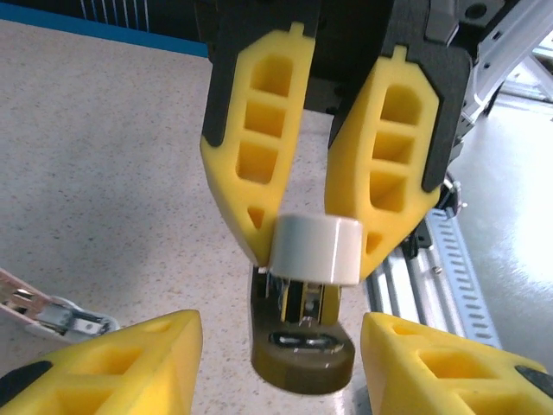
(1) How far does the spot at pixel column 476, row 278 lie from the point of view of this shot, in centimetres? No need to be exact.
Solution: about 40 centimetres
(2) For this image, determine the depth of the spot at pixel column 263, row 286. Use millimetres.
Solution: about 93 millimetres
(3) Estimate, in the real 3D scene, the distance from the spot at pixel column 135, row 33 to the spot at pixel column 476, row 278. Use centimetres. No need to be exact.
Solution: about 67 centimetres
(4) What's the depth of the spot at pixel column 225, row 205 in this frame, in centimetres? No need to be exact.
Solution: about 9 centimetres
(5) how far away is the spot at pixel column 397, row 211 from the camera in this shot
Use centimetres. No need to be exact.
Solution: about 9 centimetres
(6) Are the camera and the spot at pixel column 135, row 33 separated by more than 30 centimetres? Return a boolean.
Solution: true
